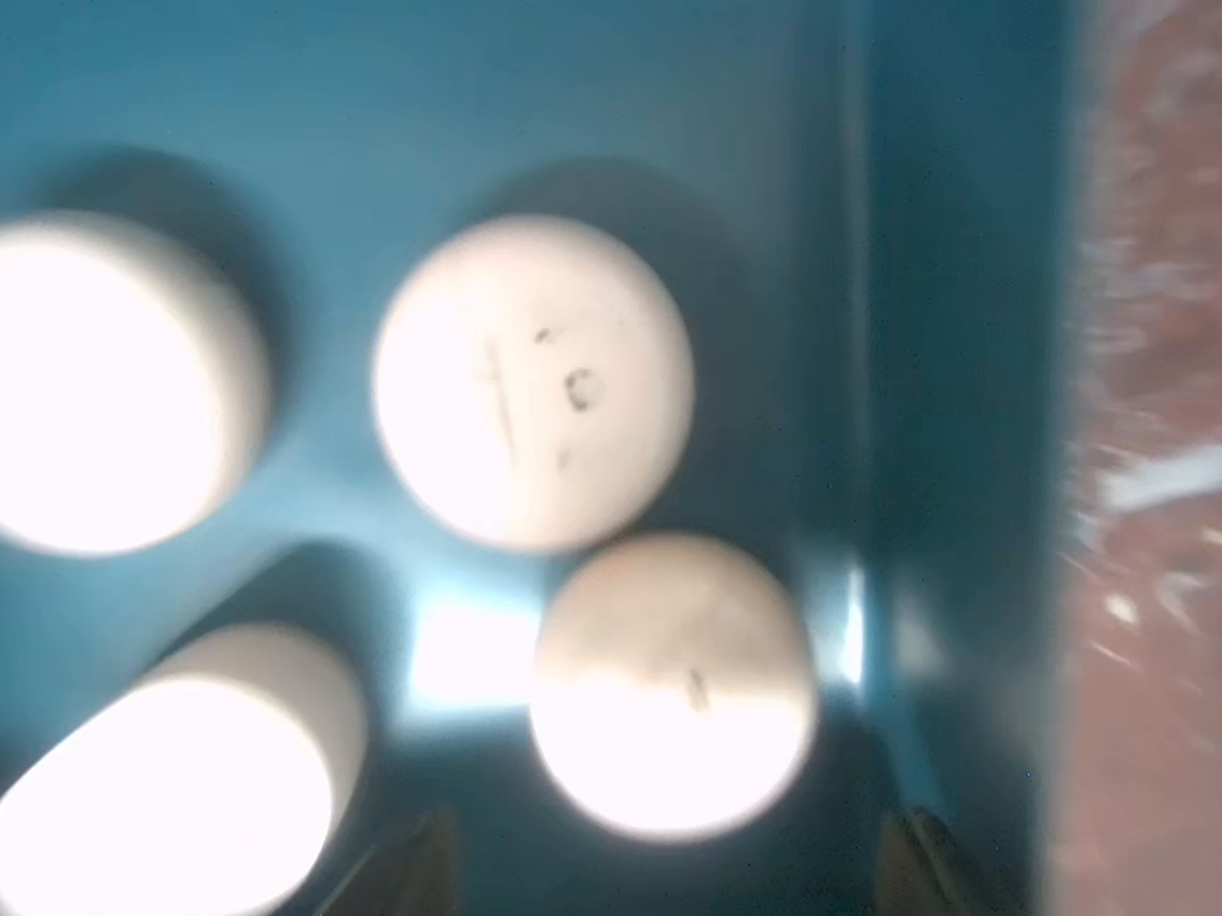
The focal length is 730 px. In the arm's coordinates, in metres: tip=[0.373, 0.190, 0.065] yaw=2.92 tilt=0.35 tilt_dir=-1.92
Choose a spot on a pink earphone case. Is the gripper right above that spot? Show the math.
Pink earphone case: at (672, 684)
Spot straight below the gripper: (659, 739)
Offset right in the picture: about 0.002 m
Offset up in the picture: about 0.009 m
Picture right, in the arm's axes = (cos(yaw), sin(yaw)) = (cos(2.92), sin(2.92)) = (-0.976, 0.220)
Picture up, in the arm's axes = (-sin(yaw), cos(yaw)) = (-0.220, -0.976)
Move = offset right * picture right + offset up * picture up = 0.002 * (-0.976, 0.220) + 0.009 * (-0.220, -0.976) = (-0.004, -0.008) m
Goal = tip + move = (0.373, 0.190) + (-0.004, -0.008) = (0.369, 0.182) m
Length of the move = sqrt((-0.004)^2 + (-0.008)^2) = 0.009 m
Lined up (within 0.02 m)? 0.009 < 0.02, so yes
